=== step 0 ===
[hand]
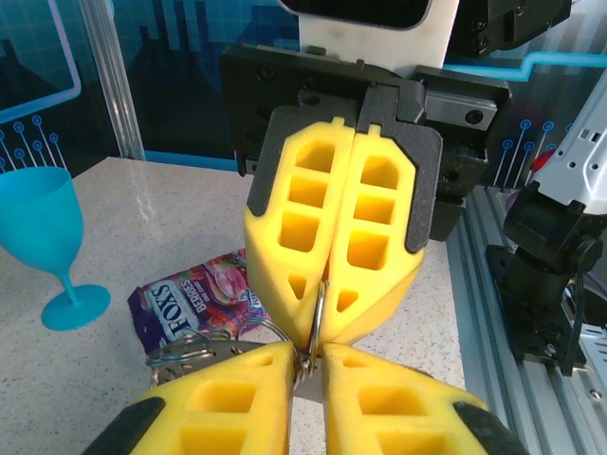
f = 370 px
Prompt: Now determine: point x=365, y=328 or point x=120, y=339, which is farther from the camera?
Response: point x=120, y=339

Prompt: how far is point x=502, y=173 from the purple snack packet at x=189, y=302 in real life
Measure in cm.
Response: 60.7

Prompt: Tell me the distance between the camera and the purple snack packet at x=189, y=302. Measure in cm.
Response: 41.2

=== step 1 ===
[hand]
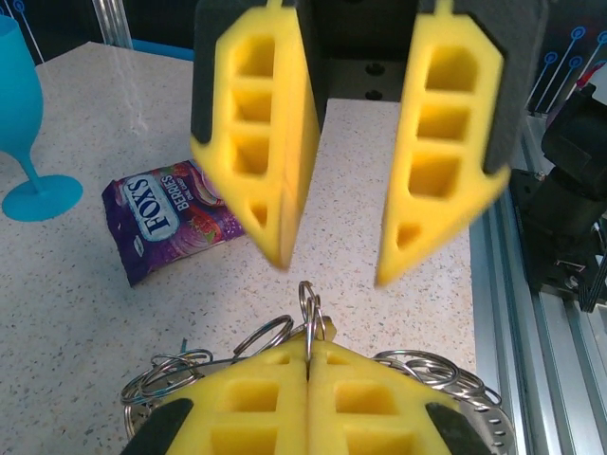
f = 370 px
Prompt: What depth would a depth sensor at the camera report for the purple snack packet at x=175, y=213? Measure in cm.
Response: 35.0

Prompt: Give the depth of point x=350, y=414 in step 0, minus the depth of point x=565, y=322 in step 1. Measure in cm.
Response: -26.8

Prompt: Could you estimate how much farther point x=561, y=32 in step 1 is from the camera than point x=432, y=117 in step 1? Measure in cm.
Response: 45.9

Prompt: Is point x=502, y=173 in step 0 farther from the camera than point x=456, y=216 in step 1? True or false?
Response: True

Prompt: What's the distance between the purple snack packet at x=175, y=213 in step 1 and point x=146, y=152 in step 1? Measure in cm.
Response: 15.7

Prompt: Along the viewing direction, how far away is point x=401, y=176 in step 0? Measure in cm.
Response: 10.4

